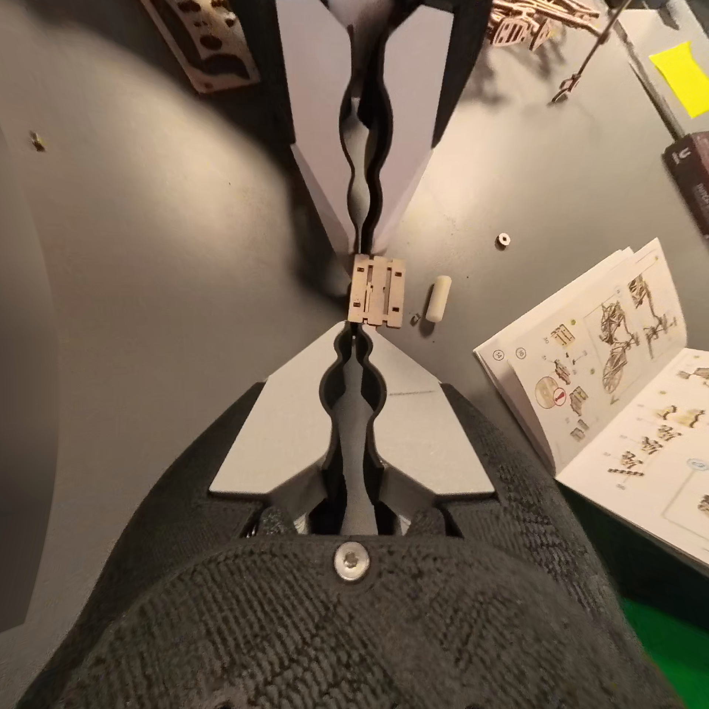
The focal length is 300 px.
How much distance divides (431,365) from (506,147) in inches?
7.34

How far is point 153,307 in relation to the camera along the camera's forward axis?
14.1 centimetres

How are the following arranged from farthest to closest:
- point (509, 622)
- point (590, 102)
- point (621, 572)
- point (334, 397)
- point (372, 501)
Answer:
1. point (590, 102)
2. point (621, 572)
3. point (372, 501)
4. point (334, 397)
5. point (509, 622)

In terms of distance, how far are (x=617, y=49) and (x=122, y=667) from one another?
0.519 m

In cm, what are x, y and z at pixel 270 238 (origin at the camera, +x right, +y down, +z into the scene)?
(-4.6, -6.4, 16.3)

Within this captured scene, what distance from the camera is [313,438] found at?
0.254ft

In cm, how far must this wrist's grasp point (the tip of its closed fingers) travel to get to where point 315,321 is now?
2.2

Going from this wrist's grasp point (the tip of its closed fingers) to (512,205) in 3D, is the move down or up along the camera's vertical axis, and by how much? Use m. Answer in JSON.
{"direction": "up", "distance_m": 0.094}

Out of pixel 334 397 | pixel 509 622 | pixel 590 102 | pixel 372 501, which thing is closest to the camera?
pixel 509 622

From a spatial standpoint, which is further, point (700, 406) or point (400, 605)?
point (700, 406)

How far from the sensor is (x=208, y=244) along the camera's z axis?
15.4 cm

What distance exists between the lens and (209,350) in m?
0.144

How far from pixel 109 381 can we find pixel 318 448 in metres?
0.114

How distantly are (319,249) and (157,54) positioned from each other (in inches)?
5.63

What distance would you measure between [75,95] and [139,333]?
0.131 metres

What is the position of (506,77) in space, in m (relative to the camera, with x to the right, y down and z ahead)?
(0.124, -0.226, 0.243)

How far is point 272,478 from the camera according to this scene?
0.222 feet

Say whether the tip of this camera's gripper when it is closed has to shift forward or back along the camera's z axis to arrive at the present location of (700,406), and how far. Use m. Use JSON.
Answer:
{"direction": "forward", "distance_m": 0.029}

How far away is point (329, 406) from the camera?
0.105m

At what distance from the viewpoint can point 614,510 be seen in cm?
15.1

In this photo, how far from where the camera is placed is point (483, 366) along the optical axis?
180 millimetres

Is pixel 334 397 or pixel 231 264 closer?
pixel 334 397

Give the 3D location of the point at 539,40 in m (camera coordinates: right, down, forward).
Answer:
(0.131, -0.222, 0.211)

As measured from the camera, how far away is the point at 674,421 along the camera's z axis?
7.07 inches

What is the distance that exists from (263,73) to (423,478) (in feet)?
0.478

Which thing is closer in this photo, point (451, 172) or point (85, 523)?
point (85, 523)

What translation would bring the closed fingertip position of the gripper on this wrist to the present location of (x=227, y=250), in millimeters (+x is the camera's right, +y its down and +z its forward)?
(-66, -41, 3)
